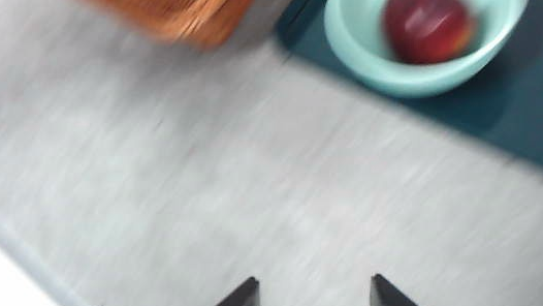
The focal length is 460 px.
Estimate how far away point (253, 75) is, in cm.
38.7
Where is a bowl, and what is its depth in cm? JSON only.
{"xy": [357, 21], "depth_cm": 33.3}
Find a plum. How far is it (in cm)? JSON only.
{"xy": [425, 21], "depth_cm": 29.3}
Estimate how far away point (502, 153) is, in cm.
30.6
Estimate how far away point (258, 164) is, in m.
0.354
